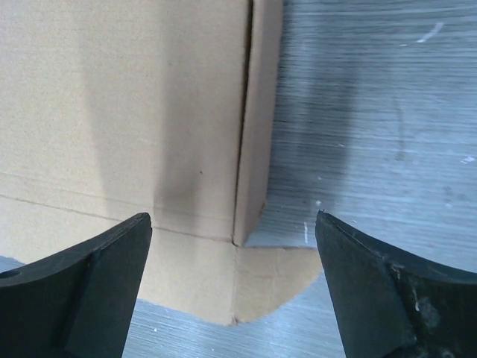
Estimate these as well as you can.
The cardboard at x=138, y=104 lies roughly 73 mm from the fingertips.
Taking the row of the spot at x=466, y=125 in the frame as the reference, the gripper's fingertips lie below it.
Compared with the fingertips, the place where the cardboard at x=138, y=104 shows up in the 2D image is higher.
